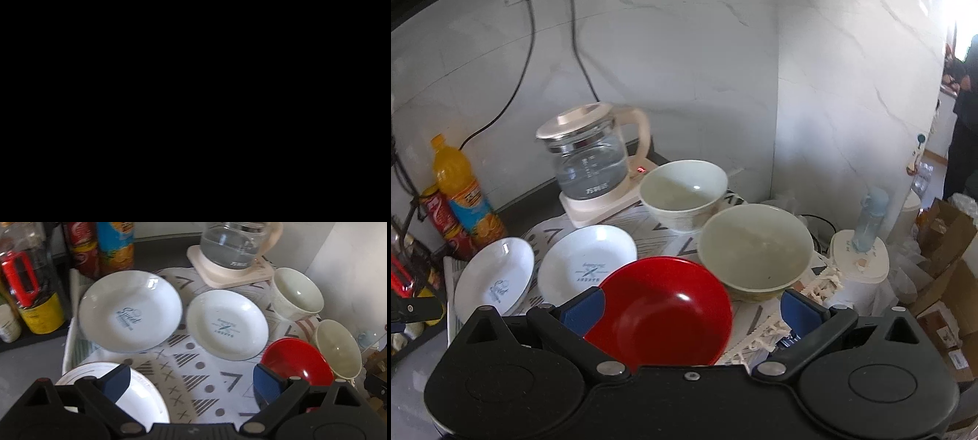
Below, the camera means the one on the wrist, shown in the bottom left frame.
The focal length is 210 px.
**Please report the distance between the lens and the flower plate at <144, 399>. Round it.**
~30 centimeters

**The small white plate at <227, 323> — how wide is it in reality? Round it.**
~17 centimeters

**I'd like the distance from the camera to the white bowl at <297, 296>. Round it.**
~50 centimeters

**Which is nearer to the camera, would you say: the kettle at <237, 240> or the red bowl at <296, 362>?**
the red bowl

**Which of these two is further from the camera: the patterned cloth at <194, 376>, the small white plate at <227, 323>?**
the small white plate

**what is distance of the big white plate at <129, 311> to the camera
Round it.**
~41 centimeters

